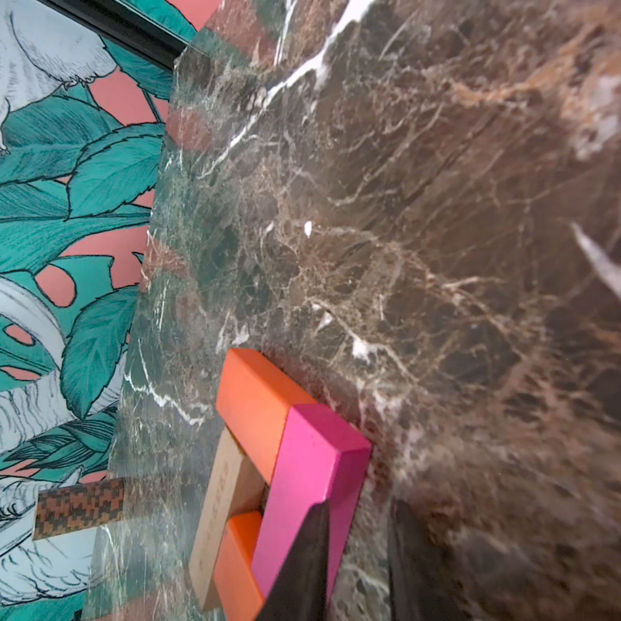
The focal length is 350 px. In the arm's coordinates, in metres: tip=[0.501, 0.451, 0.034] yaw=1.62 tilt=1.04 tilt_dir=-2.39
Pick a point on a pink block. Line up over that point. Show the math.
Pink block: at (324, 456)
Going straight down, the gripper lands at: (384, 511)
Offset right in the picture ≈ -0.009 m
Offset up in the picture ≈ 0.014 m
Picture right, in the arm's axes = (cos(yaw), sin(yaw)) = (cos(1.62), sin(1.62)) = (-0.049, 0.999)
Picture up, in the arm's axes = (-sin(yaw), cos(yaw)) = (-0.999, -0.049)
Move = offset right * picture right + offset up * picture up = -0.009 * (-0.049, 0.999) + 0.014 * (-0.999, -0.049) = (-0.014, -0.010) m
New position = tip + move = (0.501, 0.451) + (-0.014, -0.010) = (0.487, 0.441) m
Distance to move = sqrt((-0.014)^2 + (-0.010)^2) = 0.017 m
Lined up before moving (within 0.02 m)? 0.017 < 0.02, so yes
